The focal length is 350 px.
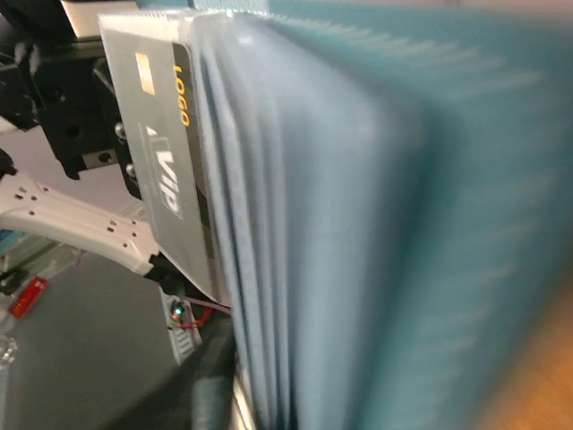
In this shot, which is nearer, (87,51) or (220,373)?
(220,373)

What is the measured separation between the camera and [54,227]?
1.374 feet

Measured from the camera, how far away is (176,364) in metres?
0.543

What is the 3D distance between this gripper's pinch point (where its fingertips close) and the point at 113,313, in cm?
65.3

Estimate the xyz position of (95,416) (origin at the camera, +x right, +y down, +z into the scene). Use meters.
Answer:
(-0.295, 0.318, 0.544)

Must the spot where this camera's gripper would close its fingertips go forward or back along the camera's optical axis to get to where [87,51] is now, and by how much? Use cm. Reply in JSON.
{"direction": "forward", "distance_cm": 4.4}

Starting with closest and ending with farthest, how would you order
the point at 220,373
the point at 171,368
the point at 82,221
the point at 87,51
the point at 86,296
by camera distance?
the point at 220,373 < the point at 87,51 < the point at 82,221 < the point at 171,368 < the point at 86,296

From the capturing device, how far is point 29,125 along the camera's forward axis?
0.257 metres

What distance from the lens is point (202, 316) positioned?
0.564 meters

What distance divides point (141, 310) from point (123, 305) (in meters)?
0.048

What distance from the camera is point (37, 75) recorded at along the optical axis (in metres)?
0.132

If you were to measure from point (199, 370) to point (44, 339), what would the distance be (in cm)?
78.4

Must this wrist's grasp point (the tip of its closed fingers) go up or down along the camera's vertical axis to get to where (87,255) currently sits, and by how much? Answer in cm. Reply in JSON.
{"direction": "down", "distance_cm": 6.1}

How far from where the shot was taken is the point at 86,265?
0.745 metres

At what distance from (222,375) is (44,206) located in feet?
1.435

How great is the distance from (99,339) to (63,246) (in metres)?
0.297

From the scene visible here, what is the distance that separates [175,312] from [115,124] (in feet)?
1.628

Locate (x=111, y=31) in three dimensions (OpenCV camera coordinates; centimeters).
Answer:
(-5.2, -5.5, 10.6)

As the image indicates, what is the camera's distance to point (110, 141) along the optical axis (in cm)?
16.8

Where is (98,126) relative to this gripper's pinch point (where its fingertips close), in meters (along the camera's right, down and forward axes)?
(-0.085, -0.073, 0.063)

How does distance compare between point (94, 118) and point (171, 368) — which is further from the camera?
point (171, 368)

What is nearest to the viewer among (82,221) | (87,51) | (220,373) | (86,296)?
(220,373)

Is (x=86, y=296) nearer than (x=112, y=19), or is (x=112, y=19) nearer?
(x=112, y=19)

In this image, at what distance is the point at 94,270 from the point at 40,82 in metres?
0.689

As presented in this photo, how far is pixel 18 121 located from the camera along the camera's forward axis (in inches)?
9.90

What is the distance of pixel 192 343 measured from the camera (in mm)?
552

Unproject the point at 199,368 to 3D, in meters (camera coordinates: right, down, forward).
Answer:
(-0.016, 0.029, 0.065)
